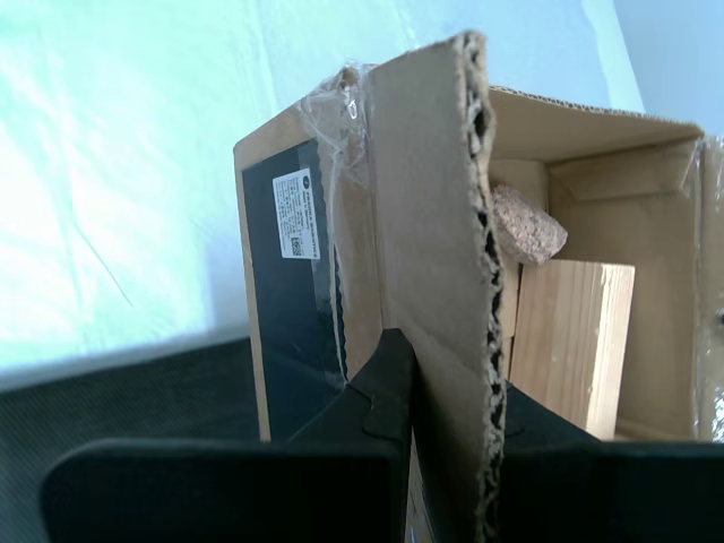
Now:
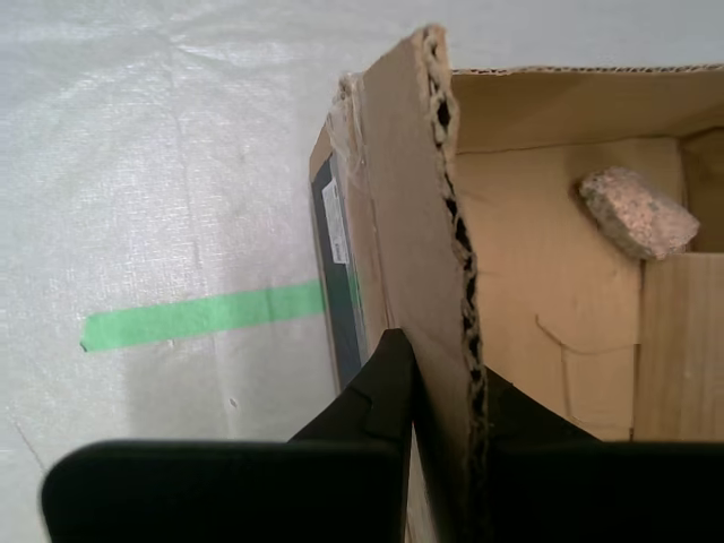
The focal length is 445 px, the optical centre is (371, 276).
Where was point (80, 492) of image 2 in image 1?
on the gripper
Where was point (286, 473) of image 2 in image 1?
on the gripper
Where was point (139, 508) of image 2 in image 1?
on the gripper
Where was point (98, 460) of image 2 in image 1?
on the gripper
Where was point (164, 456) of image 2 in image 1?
on the gripper
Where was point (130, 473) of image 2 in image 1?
on the gripper
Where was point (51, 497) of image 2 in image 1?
on the gripper
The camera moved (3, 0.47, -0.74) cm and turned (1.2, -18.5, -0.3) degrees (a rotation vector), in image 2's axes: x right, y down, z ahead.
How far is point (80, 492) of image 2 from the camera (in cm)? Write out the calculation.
Match in image 1: it moves with the camera, so can't triangulate
Depth: about 3.4 cm
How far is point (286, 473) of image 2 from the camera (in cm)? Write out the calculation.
Match in image 1: it moves with the camera, so can't triangulate
Depth: about 3.3 cm
